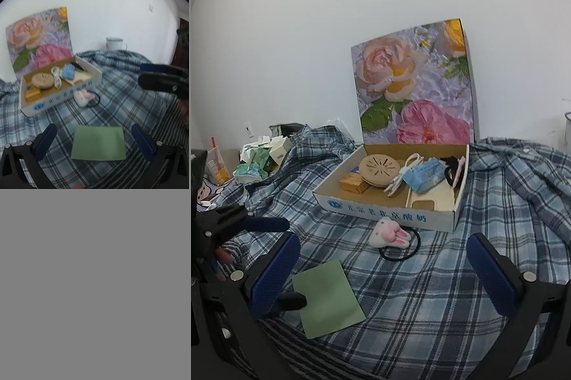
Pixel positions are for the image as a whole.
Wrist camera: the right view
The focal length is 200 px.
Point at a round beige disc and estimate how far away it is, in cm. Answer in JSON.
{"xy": [380, 165], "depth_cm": 37.7}
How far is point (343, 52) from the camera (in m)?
0.474
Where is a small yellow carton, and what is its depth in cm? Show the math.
Position in the image: (354, 183)
Edge pixels: (346, 191), (362, 177)
Size in pixels = √((362 − 346)² + (191 − 177)²) = 21 px
Physical size ≈ 4.0 cm
Depth = focal length × physical size / size in pixels = 200 × 4.0 / 21 = 38.1 cm
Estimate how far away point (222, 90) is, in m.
0.904
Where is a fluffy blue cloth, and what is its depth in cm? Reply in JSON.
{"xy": [426, 172], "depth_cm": 30.6}
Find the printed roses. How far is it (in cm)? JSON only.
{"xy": [401, 86], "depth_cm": 42.2}
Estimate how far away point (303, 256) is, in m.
0.259
